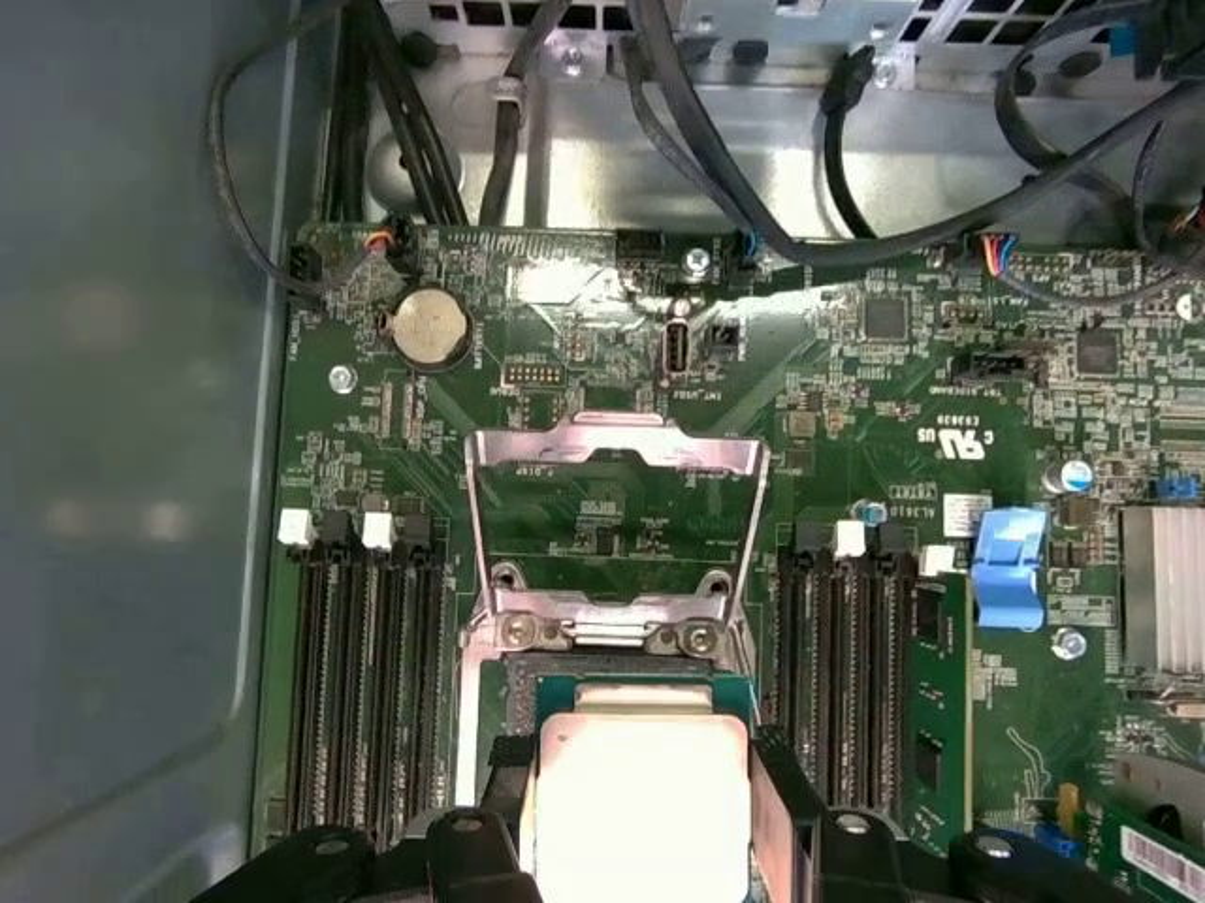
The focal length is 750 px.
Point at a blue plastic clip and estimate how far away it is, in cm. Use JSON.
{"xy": [1012, 567], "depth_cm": 19.2}
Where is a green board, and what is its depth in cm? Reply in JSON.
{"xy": [848, 377], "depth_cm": 20.1}
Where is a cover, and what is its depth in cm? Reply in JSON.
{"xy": [612, 510], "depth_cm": 19.8}
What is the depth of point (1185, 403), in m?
0.20
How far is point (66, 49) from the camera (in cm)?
12.2
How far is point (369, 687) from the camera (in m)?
0.19
